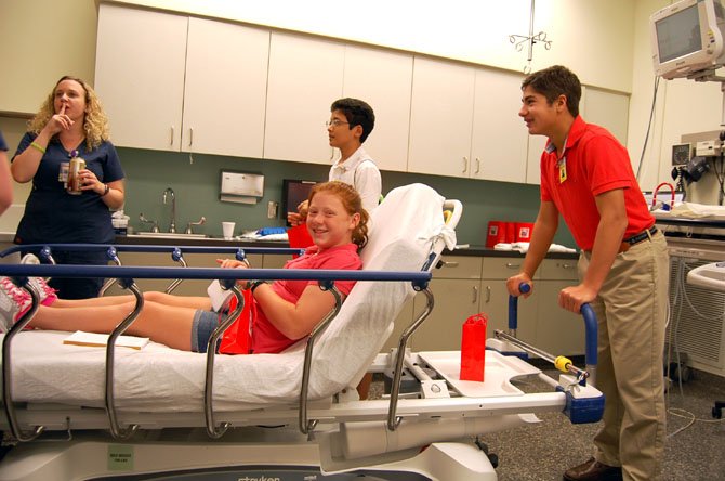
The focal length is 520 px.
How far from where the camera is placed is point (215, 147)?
331 centimetres

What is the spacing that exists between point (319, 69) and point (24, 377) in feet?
9.15

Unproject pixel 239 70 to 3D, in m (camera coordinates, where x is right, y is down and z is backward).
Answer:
(-0.79, -1.09, -3.34)

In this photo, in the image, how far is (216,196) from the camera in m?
3.62

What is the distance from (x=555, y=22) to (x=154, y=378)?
425 cm

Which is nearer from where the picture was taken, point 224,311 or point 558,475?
point 224,311

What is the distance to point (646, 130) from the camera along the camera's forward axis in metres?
4.28

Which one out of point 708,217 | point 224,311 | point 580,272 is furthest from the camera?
point 708,217

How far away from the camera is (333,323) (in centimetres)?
138

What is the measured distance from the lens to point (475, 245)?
426 cm

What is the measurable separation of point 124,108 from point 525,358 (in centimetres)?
269

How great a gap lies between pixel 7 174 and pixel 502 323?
302cm

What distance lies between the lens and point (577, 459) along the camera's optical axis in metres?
2.27

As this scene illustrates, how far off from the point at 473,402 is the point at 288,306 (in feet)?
1.80

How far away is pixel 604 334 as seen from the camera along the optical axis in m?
2.01

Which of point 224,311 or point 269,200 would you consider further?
point 269,200

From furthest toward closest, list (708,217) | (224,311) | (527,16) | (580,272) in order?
(527,16) → (708,217) → (580,272) → (224,311)

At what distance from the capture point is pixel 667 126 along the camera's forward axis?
13.6 ft

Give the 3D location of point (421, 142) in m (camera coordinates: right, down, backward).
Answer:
(0.43, -0.71, -3.77)

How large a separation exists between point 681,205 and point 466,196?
5.17 ft

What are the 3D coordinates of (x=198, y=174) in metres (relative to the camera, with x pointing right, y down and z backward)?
(-1.13, -0.45, -3.56)

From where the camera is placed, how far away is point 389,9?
12.3 ft

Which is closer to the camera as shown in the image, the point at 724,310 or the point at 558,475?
the point at 558,475
